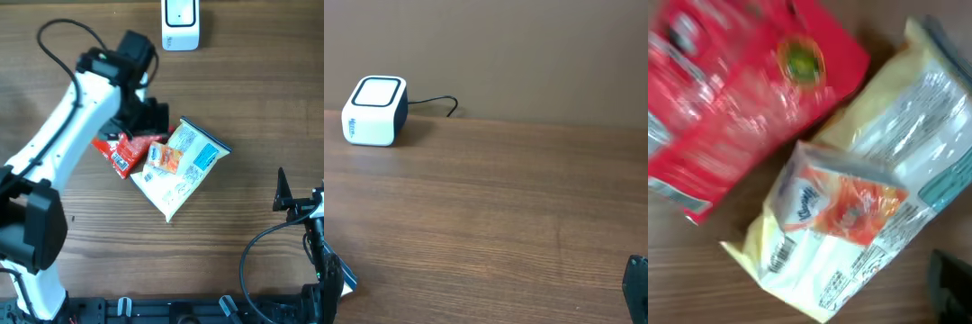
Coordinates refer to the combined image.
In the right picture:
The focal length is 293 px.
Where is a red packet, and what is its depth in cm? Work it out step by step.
Pixel: (723, 108)
Endpoints: (651, 29), (772, 150)
Size in pixels = √((772 − 651)² + (150 − 29)²) = 171 px
Actual size ≈ 8.4 cm
Depth = focal length × actual size / size in pixels = 293 × 8.4 / 171 = 14.4 cm
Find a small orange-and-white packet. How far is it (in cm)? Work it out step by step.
Pixel: (843, 203)
Endpoints: (777, 182), (896, 212)
Size in pixels = √((896 − 777)² + (212 − 182)²) = 123 px
Actual size ≈ 7.6 cm
Depth = focal length × actual size / size in pixels = 293 × 7.6 / 123 = 18.1 cm
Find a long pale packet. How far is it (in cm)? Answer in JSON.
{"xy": [929, 135], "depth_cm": 18.7}
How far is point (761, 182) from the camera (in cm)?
21.7
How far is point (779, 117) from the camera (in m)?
0.160
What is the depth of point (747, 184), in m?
0.216
